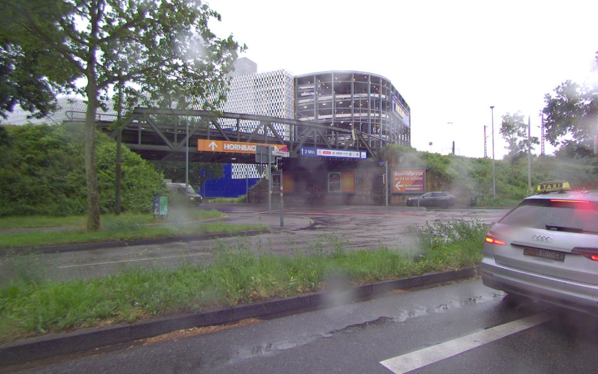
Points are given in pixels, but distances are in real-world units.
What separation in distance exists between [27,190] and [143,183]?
20.1 feet

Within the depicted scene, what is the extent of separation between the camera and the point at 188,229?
40.0 ft

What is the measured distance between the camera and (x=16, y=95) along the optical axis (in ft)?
55.6

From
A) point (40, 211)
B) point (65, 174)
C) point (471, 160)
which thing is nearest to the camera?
point (40, 211)

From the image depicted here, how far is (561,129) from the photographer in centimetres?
5331

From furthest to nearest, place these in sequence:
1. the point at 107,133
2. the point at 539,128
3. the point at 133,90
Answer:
the point at 539,128
the point at 107,133
the point at 133,90

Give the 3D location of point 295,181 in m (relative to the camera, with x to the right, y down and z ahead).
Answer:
(-0.43, -0.77, 46.86)

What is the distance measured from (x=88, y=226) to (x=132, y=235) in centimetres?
194

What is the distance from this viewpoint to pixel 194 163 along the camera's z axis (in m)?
58.9

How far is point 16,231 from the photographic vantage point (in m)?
11.9

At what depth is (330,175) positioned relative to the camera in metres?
44.5

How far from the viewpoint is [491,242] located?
4214 mm

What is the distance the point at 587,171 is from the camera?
194 feet

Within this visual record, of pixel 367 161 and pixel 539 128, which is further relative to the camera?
pixel 539 128

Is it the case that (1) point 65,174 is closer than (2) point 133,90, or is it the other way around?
(2) point 133,90

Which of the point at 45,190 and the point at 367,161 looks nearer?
the point at 45,190

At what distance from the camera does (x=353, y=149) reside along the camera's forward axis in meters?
40.6

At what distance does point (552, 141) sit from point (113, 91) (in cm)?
6182

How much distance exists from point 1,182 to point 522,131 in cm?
5256

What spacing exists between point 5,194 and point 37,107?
536 centimetres

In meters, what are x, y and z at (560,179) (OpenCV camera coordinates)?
(39.68, -1.06, 52.15)

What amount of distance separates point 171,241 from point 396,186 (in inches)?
1297

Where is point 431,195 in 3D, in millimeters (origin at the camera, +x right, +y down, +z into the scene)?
(12861, 797, 33726)
